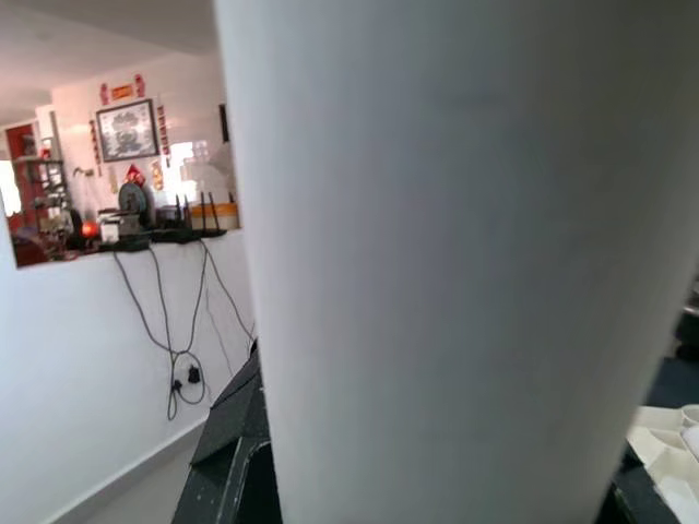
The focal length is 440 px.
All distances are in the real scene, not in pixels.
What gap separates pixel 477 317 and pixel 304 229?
0.071 feet

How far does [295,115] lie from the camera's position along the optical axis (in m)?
0.047

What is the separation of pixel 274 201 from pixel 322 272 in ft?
0.033

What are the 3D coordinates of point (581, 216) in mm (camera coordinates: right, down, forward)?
(23, -4, 44)

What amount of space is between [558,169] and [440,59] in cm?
1.5

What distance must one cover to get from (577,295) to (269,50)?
0.042m

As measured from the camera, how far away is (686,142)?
0.142 feet

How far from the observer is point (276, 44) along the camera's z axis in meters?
0.046

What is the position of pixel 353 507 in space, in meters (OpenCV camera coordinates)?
(0.001, 0.034, 0.060)

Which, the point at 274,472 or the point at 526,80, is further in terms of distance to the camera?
the point at 274,472

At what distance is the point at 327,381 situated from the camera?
55mm

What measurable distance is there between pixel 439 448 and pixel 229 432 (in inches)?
1.30

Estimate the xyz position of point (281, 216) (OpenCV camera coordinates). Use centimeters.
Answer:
(-0.8, -0.5, 5.2)

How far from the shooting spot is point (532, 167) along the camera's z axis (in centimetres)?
4.2

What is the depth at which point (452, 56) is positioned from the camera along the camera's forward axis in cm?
4.1

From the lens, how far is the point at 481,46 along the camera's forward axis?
4.0cm

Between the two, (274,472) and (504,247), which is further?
(274,472)

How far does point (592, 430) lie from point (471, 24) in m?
0.050

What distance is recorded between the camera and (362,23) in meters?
0.042

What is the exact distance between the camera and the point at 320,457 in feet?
0.195
